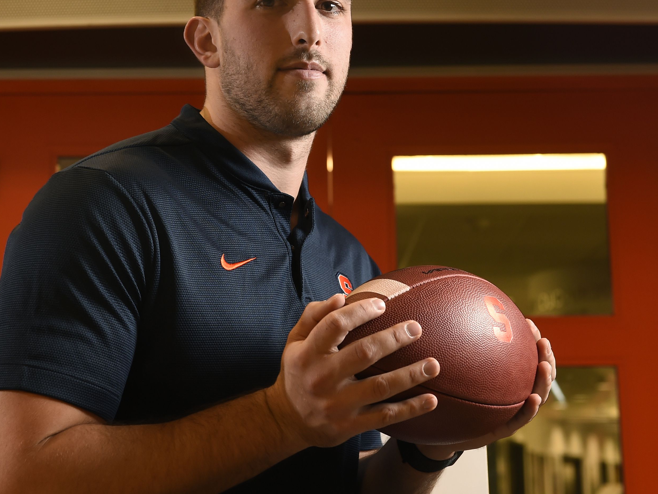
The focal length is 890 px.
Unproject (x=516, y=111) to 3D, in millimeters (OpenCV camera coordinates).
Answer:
(536, -388, 2541)

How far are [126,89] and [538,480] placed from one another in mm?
1572

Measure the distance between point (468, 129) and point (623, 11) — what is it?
0.55 m

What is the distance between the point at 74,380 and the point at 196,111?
53 cm

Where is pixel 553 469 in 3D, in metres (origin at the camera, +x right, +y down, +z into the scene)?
(0.60, 0.60, 2.46)

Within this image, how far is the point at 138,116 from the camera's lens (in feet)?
8.25

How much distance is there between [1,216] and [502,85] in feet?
4.80

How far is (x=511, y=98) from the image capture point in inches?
100

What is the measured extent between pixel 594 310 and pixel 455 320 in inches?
58.1

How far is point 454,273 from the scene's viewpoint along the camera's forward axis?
125 centimetres

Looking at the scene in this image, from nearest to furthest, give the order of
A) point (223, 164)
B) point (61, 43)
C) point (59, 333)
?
point (59, 333), point (223, 164), point (61, 43)

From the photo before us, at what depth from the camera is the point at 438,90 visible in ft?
8.31

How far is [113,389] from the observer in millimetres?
1101

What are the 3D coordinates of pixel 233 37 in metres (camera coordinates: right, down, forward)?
(-0.15, -0.33, 1.37)

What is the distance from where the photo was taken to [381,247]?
247cm

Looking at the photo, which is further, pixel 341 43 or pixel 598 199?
pixel 598 199

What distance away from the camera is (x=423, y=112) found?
2.53 m

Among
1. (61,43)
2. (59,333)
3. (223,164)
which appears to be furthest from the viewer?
(61,43)

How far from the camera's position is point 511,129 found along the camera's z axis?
2535mm

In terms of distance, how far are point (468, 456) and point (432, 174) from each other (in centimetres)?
101

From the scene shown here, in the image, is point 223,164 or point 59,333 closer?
point 59,333

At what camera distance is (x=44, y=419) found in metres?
1.03

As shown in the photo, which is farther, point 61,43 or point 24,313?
point 61,43
